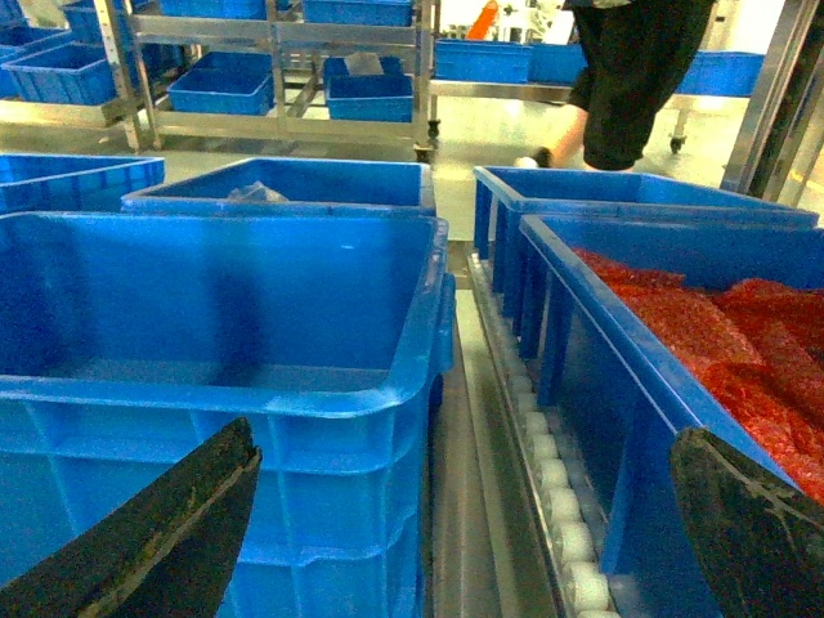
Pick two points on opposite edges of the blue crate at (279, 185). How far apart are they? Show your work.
Physical size ~ 35.2 cm
Endpoints: (162, 185), (433, 187)
Size in pixels = sqrt((433 - 162)**2 + (187 - 185)**2) = 271 px
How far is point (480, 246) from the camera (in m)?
0.98
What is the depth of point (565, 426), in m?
0.45
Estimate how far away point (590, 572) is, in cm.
34.1
